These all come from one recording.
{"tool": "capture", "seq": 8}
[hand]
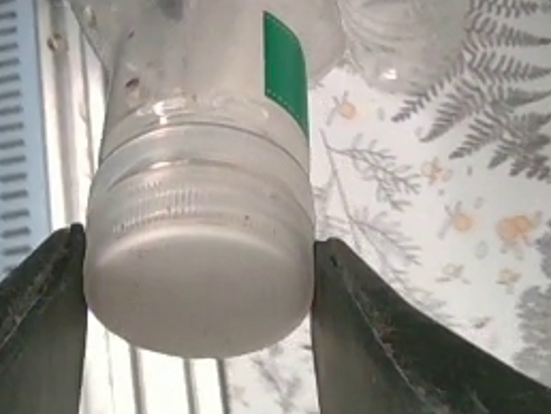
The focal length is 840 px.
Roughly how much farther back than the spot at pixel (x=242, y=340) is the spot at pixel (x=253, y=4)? 0.024 m
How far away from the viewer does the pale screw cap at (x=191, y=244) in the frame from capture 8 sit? 0.131 m
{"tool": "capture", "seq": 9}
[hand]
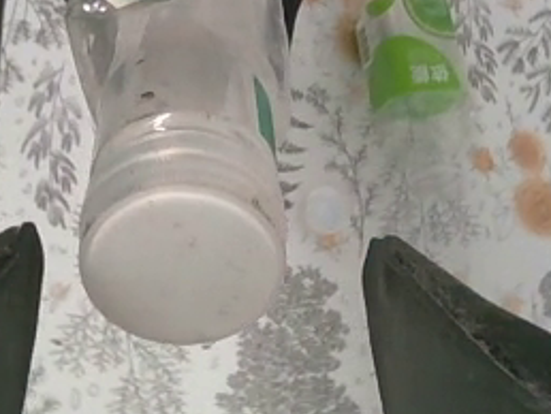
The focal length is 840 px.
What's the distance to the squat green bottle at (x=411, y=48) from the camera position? 0.549 m
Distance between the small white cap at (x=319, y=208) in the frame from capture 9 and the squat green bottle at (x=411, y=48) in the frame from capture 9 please 0.121 m
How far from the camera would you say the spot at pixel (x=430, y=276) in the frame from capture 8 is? 0.461 m
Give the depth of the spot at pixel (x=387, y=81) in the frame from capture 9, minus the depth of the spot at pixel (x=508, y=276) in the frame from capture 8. 0.096 m
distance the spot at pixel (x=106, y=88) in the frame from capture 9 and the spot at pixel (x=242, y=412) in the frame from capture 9 0.359 m
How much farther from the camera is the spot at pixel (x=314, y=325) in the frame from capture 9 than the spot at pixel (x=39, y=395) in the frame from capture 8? 0.442 m
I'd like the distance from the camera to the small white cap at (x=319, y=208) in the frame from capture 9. 0.566 m
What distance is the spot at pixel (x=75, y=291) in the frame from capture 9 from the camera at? 0.508 m
